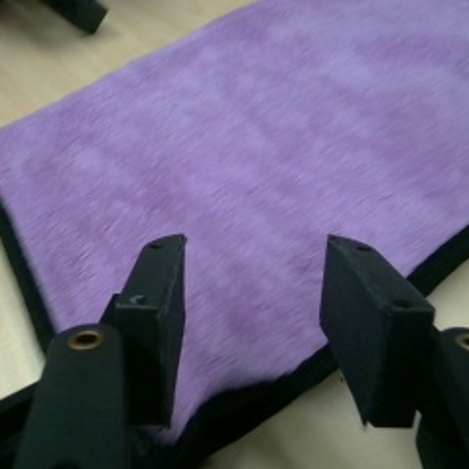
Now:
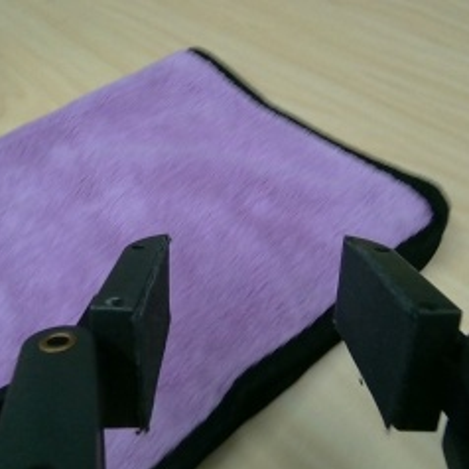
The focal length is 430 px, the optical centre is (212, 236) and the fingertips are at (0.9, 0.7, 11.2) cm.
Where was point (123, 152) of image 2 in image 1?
[338, 29]
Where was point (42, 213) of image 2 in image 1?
[273, 75]
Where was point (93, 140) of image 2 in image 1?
[306, 20]
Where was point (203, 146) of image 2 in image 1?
[416, 25]
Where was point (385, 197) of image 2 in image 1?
out of view
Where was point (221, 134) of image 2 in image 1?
[430, 17]
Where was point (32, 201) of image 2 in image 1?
[260, 67]
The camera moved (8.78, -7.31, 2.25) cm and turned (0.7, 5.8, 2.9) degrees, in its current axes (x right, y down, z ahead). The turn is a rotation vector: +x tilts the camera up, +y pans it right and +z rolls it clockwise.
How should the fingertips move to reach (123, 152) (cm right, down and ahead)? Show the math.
Match in image 1: (338, 29)
Lens distortion: small
Without the rotation = (338, 29) rotated by (-0.7, -5.8, -2.9) degrees = (281, 35)
Parallax in x = 281 − 123 = 158 px
Pixels from centre = 281 − 212 = 69 px
Depth = (focal length × move right − pixels from centre × move ahead) ÷ parallax = (430 × 8.78 − 69 × 2.25) ÷ 158 = (3775.4 − 155.25) ÷ 158 = 3620.15 ÷ 158 = 22.9 cm
Right of the camera = (x − centre x) × depth ÷ focal length = (123 − 212) × 22.9 ÷ 430 = -4.7 cm
Down from the camera = (y − centre y) × depth ÷ focal length = (152 − 236) × 22.9 ÷ 430 = -4.5 cm
Offset = (right, down, depth) − fingertips = (-4.7, -4.5, 22.9) − (0.9, 0.7, 11.2) = (-5.6, -5.2, 11.7) cm
Is that point where the fingertips would close? no
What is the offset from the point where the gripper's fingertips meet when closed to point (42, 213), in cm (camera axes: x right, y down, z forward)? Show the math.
Match in image 1: (273, 75)
Lens distortion: small
Without the rotation = (273, 75) rotated by (-0.7, -5.8, -2.9) degrees = (221, 81)
Parallax in x = 221 − 42 = 179 px
Pixels from centre = 221 − 212 = 9 px
Depth = (focal length × move right − pixels from centre × move ahead) ÷ parallax = (430 × 8.78 − 9 × 2.25) ÷ 179 = (3775.4 − 20.25) ÷ 179 = 3755.15 ÷ 179 = 21.0 cm
Right of the camera = (x − centre x) × depth ÷ focal length = (42 − 212) × 21.0 ÷ 430 = -8.3 cm
Down from the camera = (y − centre y) × depth ÷ focal length = (213 − 236) × 21.0 ÷ 430 = -1.1 cm
Offset = (right, down, depth) − fingertips = (-8.3, -1.1, 21.0) − (0.9, 0.7, 11.2) = (-9.2, -1.8, 9.8) cm
Is that point where the fingertips would close? no
